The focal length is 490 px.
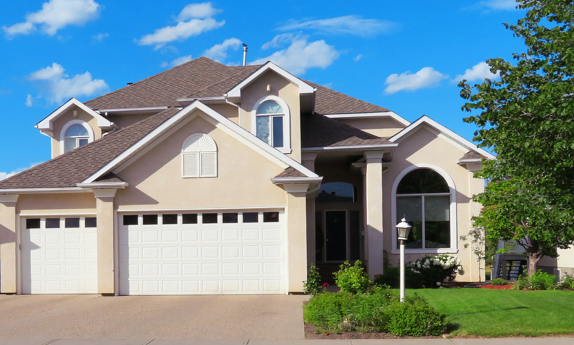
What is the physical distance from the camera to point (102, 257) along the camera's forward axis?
46.2 feet

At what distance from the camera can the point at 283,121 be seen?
15.8 metres

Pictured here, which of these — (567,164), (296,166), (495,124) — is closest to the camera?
(567,164)

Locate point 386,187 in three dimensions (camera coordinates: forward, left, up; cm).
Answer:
(1761, -355, -52)

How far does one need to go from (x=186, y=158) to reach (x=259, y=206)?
8.28 ft

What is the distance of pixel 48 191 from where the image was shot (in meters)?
14.7

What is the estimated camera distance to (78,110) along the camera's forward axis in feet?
65.4

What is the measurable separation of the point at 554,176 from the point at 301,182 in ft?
21.1

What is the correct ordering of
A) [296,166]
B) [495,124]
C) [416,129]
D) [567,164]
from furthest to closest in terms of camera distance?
[416,129], [296,166], [495,124], [567,164]

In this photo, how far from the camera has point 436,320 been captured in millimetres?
8797

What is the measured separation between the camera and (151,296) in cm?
1403

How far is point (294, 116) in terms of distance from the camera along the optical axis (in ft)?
51.7

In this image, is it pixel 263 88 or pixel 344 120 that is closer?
pixel 263 88

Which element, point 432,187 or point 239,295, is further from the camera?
point 432,187

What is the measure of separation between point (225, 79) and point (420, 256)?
10.2 metres

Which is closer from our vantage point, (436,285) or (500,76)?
(500,76)

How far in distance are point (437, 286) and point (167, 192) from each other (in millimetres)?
8867

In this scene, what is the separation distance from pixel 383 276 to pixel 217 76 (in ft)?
36.0

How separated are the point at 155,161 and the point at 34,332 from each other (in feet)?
19.5

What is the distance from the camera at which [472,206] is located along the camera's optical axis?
17.2 m

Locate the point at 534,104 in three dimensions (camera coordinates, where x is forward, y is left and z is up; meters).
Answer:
(8.65, -4.34, 1.18)

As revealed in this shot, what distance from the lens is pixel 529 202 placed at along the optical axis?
9.34 m

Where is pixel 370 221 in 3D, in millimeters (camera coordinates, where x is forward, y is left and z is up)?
(16125, -2731, -1604)
